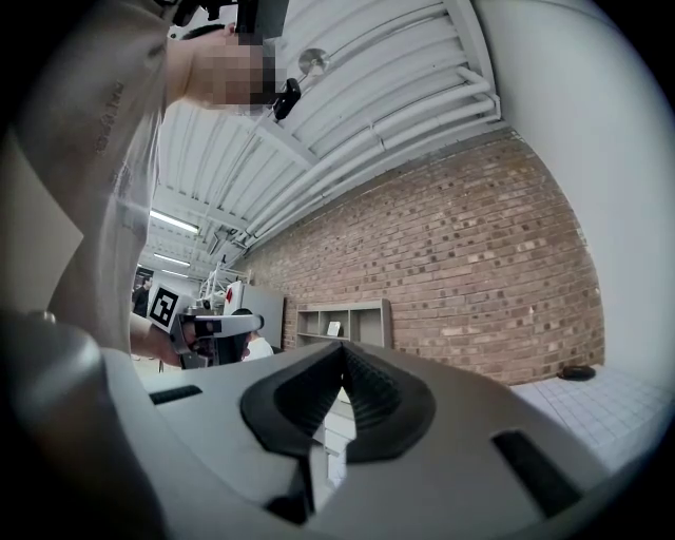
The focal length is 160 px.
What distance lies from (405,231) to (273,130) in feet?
5.15

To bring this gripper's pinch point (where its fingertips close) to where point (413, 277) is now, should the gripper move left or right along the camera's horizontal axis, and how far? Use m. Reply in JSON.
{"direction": "right", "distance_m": 0.503}

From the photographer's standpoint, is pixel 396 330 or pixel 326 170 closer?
pixel 396 330

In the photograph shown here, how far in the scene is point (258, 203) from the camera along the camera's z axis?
2408 mm

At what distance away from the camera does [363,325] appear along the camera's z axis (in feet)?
3.81

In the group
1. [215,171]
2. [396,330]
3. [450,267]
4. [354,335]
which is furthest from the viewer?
[215,171]

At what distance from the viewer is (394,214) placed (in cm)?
126.3

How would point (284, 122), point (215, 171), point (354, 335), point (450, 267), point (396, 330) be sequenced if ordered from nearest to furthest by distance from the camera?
point (450, 267)
point (396, 330)
point (354, 335)
point (284, 122)
point (215, 171)

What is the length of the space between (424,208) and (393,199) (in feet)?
0.98

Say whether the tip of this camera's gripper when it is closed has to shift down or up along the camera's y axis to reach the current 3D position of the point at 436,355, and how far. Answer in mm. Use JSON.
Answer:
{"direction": "down", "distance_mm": 500}

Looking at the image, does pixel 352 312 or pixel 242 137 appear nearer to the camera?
pixel 352 312

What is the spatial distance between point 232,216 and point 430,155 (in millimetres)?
3267

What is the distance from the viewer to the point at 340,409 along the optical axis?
0.67 meters

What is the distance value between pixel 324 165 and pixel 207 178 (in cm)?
192.6

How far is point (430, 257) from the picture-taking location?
994 millimetres

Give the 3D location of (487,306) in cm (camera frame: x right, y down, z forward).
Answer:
(82.9, 23.8, 70.0)

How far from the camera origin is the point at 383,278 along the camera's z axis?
46.47 inches

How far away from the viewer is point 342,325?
1265mm

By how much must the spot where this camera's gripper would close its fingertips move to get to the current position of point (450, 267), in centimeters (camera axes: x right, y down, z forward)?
(70.0, -3.4, 78.9)

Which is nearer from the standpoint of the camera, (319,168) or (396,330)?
(396,330)

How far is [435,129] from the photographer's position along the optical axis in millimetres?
1006

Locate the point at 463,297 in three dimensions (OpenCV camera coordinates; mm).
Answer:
(725, 200, 802)

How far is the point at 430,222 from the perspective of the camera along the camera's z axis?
1050 mm

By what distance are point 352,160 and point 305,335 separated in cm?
172.1

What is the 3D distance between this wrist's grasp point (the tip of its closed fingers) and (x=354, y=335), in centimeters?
111.6

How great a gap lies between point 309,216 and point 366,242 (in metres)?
1.07

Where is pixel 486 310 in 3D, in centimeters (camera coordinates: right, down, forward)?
(82.2, 26.2, 69.8)
